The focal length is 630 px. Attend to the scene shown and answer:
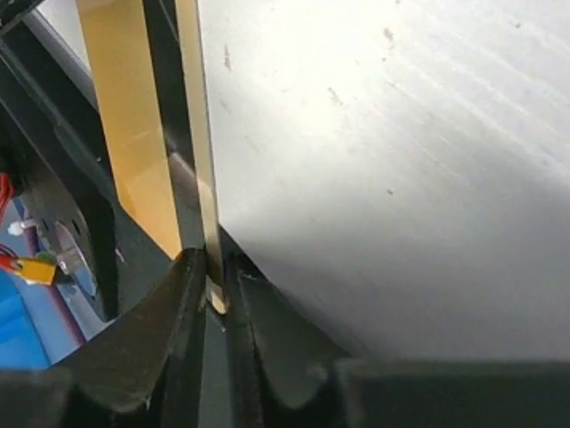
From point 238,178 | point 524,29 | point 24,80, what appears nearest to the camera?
point 524,29

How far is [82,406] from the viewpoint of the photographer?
3.7cm

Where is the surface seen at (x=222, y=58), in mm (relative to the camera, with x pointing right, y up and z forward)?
(-10, 26, 102)

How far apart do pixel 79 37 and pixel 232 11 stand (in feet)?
0.252

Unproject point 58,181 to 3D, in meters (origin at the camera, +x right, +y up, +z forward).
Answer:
(-0.074, 0.011, 0.200)

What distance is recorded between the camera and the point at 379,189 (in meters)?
0.085

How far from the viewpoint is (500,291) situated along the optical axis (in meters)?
0.075

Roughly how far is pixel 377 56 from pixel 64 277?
24.6 centimetres

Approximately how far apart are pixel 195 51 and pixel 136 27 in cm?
2.1

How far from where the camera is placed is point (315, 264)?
0.354 feet

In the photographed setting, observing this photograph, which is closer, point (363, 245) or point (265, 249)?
point (363, 245)

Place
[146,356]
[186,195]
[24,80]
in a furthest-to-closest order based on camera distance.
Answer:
1. [24,80]
2. [186,195]
3. [146,356]

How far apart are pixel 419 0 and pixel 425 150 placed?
0.058 feet

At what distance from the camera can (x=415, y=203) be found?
0.264 feet

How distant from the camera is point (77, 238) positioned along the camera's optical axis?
21.4cm

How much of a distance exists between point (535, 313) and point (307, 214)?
0.040 meters

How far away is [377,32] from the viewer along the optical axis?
72 millimetres

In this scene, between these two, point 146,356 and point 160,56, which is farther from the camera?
point 160,56

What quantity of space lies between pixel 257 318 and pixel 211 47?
0.147ft

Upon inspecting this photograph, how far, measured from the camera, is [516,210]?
0.223 ft

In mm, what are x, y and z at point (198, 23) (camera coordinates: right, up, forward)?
(-14, 32, 103)

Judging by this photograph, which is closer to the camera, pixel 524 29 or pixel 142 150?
pixel 524 29

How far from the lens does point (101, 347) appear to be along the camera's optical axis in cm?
8.5
